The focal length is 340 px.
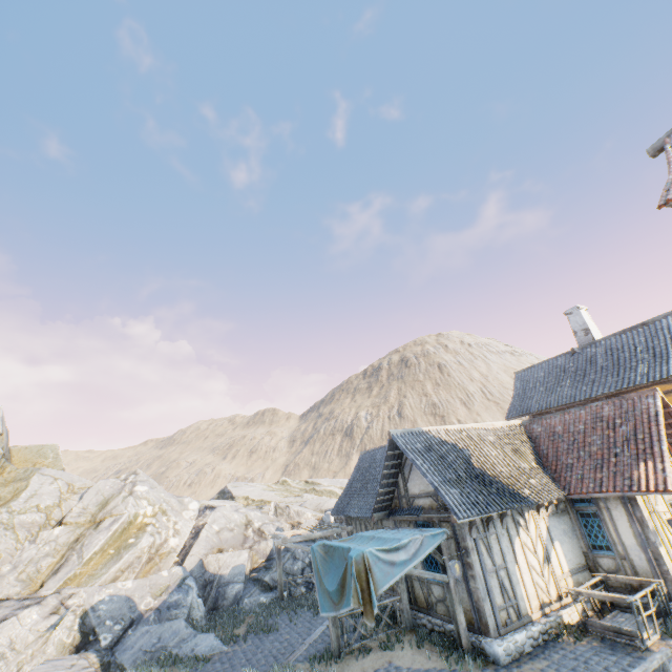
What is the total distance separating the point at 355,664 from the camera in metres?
9.87

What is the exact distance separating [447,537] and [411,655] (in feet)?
11.3

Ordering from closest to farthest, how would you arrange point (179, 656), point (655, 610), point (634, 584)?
1. point (655, 610)
2. point (634, 584)
3. point (179, 656)

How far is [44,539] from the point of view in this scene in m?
17.3

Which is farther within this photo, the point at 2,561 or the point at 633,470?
the point at 2,561

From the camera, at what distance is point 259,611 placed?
49.7 feet

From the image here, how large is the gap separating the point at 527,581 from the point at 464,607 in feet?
7.16

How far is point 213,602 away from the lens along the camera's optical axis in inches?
668

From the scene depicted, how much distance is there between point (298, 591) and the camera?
17.4 m

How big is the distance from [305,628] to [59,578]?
37.8ft

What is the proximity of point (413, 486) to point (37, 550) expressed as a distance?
1877 centimetres

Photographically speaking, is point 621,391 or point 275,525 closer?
point 621,391

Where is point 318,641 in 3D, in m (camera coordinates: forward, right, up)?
(11.73, -0.60, -10.65)

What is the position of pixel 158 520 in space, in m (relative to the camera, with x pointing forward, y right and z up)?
(19.23, -10.19, -10.55)

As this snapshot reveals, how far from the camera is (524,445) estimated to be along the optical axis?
1461 cm

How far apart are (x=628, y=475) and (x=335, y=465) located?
6937cm

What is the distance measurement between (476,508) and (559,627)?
3954mm

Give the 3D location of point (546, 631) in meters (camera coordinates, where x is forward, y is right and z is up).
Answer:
(9.65, 6.05, -8.49)

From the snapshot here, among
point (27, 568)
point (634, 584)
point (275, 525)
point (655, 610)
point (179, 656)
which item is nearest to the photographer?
point (655, 610)

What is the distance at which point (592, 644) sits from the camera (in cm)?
905

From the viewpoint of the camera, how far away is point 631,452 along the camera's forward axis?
36.9 ft

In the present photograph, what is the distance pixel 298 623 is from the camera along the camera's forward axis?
13.6 metres

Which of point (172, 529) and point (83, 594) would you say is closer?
point (83, 594)
